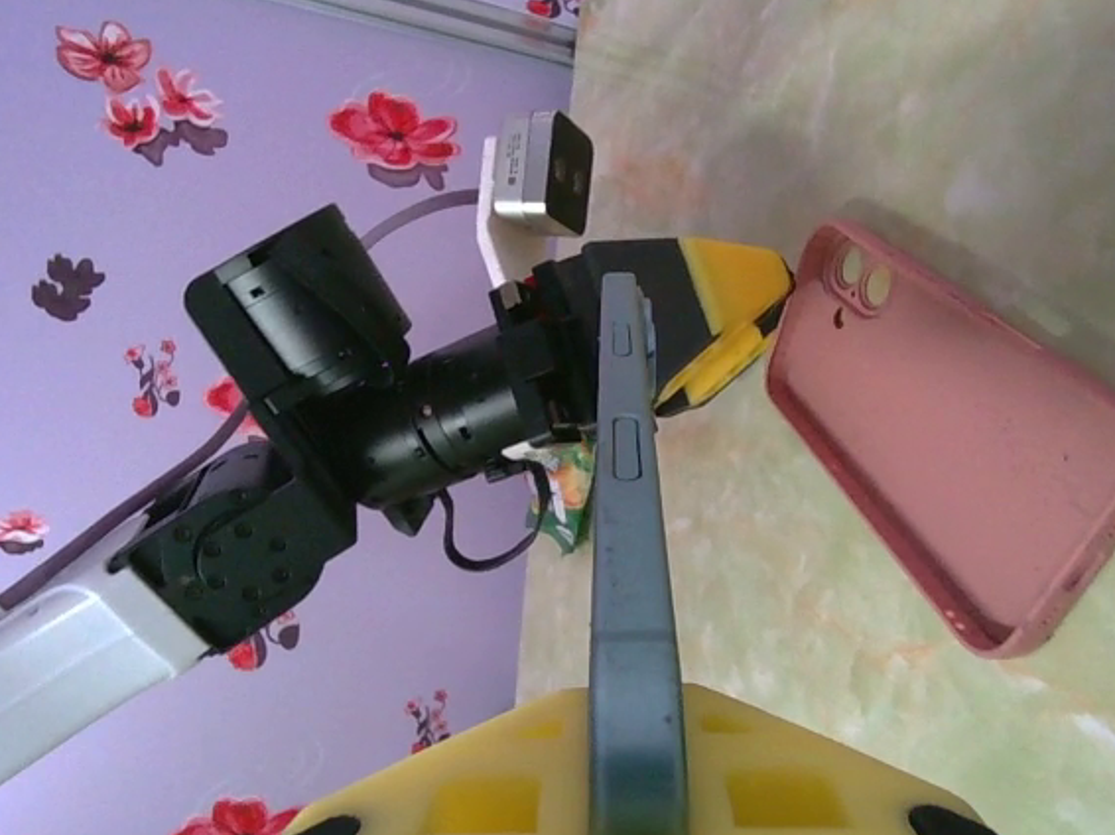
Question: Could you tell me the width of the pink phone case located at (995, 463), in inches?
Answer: I'd say 2.9 inches.

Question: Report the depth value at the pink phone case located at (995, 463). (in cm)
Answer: 20.8 centimeters, roughly.

